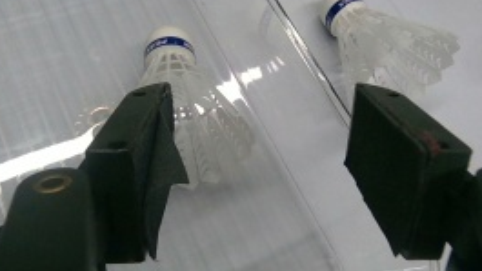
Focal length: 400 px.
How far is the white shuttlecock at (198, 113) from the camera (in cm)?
19.7
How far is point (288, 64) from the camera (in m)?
0.238
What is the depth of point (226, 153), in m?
0.194
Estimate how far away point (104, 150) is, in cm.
7.8
